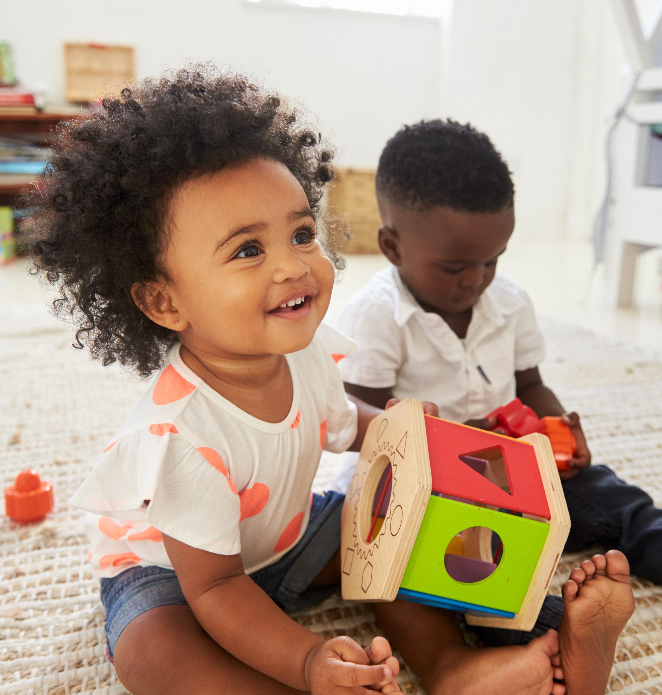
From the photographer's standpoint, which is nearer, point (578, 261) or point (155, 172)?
point (155, 172)

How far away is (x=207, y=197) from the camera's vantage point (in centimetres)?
52

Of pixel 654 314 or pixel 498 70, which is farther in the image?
pixel 498 70

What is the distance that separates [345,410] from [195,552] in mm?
241

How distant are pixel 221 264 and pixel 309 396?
20cm

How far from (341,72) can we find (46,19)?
4.36 feet

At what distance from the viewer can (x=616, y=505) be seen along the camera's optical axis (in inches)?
30.0

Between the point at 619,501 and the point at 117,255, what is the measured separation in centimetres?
60

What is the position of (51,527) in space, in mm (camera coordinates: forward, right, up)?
(825, -345, -222)

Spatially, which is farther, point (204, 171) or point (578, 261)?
point (578, 261)

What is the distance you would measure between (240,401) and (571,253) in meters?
2.79

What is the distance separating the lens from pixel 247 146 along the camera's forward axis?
0.54m

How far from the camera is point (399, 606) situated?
624 millimetres

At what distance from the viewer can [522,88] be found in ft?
11.3

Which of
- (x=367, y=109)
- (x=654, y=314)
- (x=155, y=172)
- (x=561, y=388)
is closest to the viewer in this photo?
(x=155, y=172)

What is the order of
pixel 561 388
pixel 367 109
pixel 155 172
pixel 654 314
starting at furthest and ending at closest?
pixel 367 109
pixel 654 314
pixel 561 388
pixel 155 172

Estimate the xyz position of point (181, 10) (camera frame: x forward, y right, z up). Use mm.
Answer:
(2957, -659, 1490)

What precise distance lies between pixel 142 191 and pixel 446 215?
1.42ft

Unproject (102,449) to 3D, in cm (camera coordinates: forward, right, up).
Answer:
(103, -35, -16)

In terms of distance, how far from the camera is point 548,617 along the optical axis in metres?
0.60

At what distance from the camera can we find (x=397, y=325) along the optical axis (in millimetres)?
866

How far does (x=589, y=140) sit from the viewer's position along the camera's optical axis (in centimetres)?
345

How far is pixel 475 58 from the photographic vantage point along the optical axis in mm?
3361
